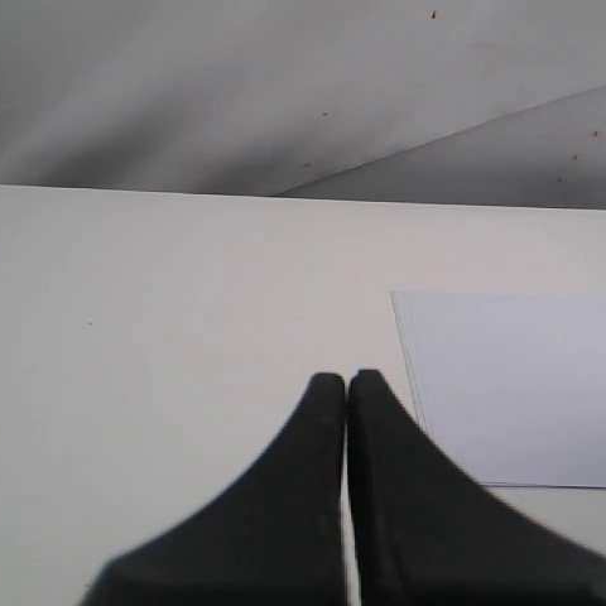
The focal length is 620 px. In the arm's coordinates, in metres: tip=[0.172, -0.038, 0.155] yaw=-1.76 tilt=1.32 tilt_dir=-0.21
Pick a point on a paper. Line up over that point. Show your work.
Paper: at (604, 392)
Spot straight below the gripper: below the image
Error right in the image ~ 0.202 m
Error up in the image ~ 0.238 m
Image right, in the arm's axes = (cos(yaw), sin(yaw)) = (cos(-1.76), sin(-1.76)) = (-0.188, -0.982)
Image up, in the arm's axes = (-sin(yaw), cos(yaw)) = (0.982, -0.188)
Move = error right * image right + error up * image up = 0.202 * (-0.188, -0.982) + 0.238 * (0.982, -0.188) = (0.196, -0.243) m
New position = tip + move = (0.172, -0.038) + (0.196, -0.243) = (0.368, -0.281) m
Length of the move = sqrt(0.196**2 + (-0.243)**2) = 0.312 m
Lined up before moving (within 0.02 m)? 0.312 >= 0.02, so no
